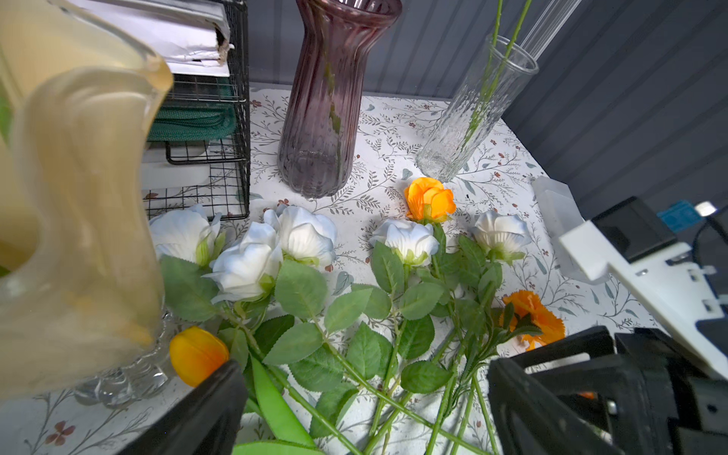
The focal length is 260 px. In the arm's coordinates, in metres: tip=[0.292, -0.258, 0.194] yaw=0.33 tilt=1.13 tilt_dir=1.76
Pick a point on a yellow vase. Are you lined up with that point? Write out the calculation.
Yellow vase: pixel (84, 82)
Where the gripper would land if it went straight down: (311, 404)
Error right in the picture: about -0.091 m
Error up in the picture: about 0.051 m
Picture right, in the arm's axes = (cos(yaw), sin(yaw)) = (cos(0.33), sin(0.33)) = (0.946, 0.324)
Picture up, in the arm's axes = (-sin(yaw), cos(yaw)) = (-0.324, 0.946)
Move = error right * picture right + error up * picture up = -0.091 * (0.946, 0.324) + 0.051 * (-0.324, 0.946) = (-0.103, 0.019) m
Target = tip + move = (0.292, -0.258) + (-0.103, 0.019) = (0.189, -0.239) m
Distance to move = sqrt((-0.103)^2 + 0.019^2) = 0.105 m
Lined up (within 0.02 m)? 0.105 >= 0.02, so no
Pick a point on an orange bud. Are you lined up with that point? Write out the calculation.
Orange bud: pixel (198, 351)
Where the gripper would land if it went straight down: (311, 404)
Error right in the picture: about -0.094 m
Error up in the picture: about 0.030 m
Picture right, in the arm's axes = (cos(yaw), sin(yaw)) = (cos(0.33), sin(0.33)) = (0.946, 0.324)
Picture up, in the arm's axes = (-sin(yaw), cos(yaw)) = (-0.324, 0.946)
Move = error right * picture right + error up * picture up = -0.094 * (0.946, 0.324) + 0.030 * (-0.324, 0.946) = (-0.099, -0.002) m
Target = tip + move = (0.292, -0.258) + (-0.099, -0.002) = (0.193, -0.260) m
Distance to move = sqrt((-0.099)^2 + (-0.002)^2) = 0.099 m
Lined up (within 0.02 m)? 0.099 >= 0.02, so no
